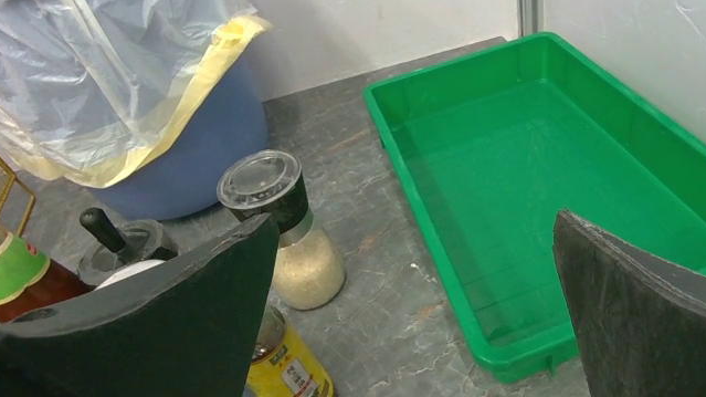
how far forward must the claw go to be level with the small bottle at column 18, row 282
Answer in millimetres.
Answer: About 54 millimetres
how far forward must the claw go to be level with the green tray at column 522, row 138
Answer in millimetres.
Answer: About 282 millimetres
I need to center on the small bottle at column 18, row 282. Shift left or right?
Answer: Left
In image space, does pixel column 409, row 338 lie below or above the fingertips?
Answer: Below
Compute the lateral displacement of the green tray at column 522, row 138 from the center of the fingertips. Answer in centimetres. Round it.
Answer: Right 12 centimetres
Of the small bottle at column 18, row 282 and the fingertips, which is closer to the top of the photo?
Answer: The fingertips
